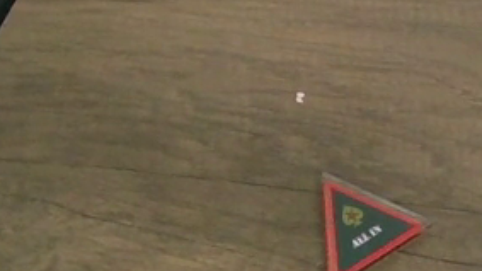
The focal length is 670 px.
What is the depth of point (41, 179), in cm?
39.0
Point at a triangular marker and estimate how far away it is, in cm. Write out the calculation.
Position in the image: (368, 225)
Endpoints: (326, 231), (426, 225)
Apparent span = √((426 - 326)² + (231 - 225)²) = 100 px
True span ≈ 5.7 cm
Distance = focal length × true span / apparent span = 670 × 5.7 / 100 = 38.2 cm
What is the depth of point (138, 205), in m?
0.383
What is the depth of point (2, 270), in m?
0.355
